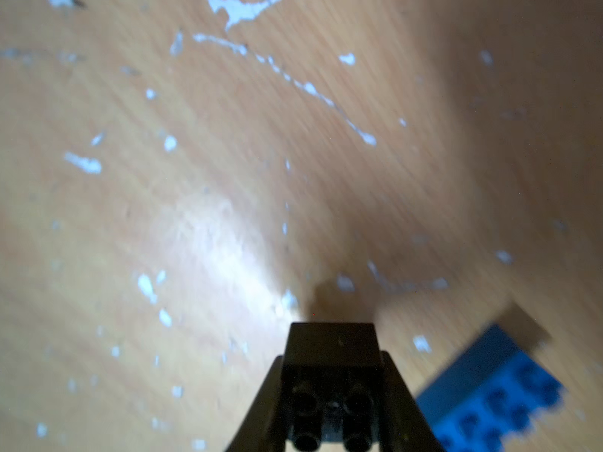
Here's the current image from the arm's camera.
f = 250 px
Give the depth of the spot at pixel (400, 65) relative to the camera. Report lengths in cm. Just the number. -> 8.1
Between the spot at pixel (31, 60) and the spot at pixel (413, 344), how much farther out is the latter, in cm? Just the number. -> 3.1
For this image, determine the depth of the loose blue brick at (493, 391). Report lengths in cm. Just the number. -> 10.1
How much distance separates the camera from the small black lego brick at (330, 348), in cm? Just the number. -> 8.2
